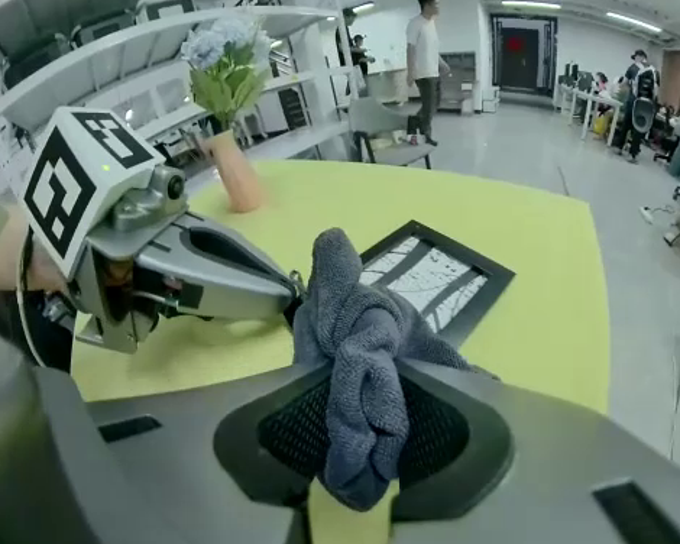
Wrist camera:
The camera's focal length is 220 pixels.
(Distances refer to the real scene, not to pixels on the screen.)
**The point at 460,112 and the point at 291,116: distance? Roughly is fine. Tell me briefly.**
roughly 11 feet

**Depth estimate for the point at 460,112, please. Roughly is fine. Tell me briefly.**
About 11 feet.

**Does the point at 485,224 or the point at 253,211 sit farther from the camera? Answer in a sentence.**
The point at 253,211 is the farther one.

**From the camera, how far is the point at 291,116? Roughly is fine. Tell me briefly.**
11 feet, roughly.

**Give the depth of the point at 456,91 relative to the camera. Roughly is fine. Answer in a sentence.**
I'd estimate 10 feet.

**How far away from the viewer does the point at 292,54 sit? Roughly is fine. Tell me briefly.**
About 4 feet.

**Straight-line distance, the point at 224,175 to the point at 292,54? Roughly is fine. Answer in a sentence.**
My estimate is 7 feet.

